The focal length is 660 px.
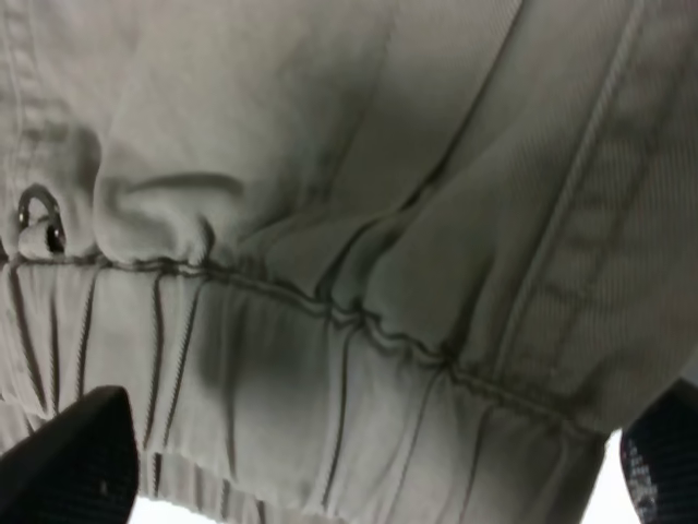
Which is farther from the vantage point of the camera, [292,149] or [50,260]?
[50,260]

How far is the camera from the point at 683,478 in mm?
91

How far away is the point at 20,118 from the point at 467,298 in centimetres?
12.7

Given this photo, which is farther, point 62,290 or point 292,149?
point 62,290

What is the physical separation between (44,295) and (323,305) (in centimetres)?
8.1

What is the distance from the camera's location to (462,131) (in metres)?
0.114

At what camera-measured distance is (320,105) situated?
12.7 cm

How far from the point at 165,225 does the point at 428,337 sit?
0.236 feet

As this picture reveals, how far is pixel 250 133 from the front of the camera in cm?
13.6

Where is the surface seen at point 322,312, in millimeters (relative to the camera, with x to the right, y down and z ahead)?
(-5, 10, 119)

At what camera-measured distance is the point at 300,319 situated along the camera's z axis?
4.85 inches

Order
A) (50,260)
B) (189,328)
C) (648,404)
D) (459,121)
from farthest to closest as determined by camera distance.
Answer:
(50,260) > (189,328) > (459,121) > (648,404)

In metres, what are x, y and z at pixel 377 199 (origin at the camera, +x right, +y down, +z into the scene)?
(0.005, -0.011, 0.120)

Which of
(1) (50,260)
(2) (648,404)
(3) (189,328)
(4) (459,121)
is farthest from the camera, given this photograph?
(1) (50,260)

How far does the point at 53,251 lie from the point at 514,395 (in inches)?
4.57

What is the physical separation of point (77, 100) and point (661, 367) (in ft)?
0.442

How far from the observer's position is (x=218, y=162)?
0.141 metres

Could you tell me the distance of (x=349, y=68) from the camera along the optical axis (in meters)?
0.123

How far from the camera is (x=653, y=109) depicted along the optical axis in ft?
0.288

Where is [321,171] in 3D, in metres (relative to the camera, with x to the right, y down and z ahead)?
(-0.005, -0.017, 0.129)

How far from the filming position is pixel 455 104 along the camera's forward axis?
4.47 inches

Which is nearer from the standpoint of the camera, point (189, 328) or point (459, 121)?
point (459, 121)

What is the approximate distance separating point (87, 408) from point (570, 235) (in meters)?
0.074
